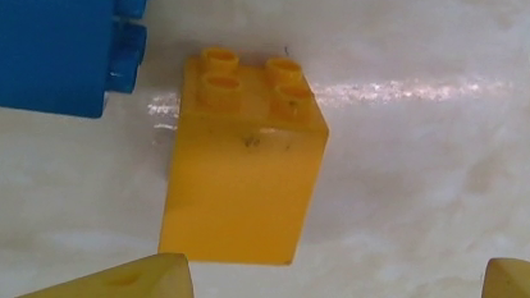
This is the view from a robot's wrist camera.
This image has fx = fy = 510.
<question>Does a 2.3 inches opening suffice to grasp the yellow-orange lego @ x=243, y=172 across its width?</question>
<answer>Yep.</answer>
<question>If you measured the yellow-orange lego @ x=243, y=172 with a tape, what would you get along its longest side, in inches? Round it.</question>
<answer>Around 2 inches long.</answer>
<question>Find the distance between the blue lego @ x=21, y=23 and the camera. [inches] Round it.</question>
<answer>That's 3 inches.</answer>
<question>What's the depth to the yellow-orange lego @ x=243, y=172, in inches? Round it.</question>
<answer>It's roughly 4 inches from the lens.</answer>
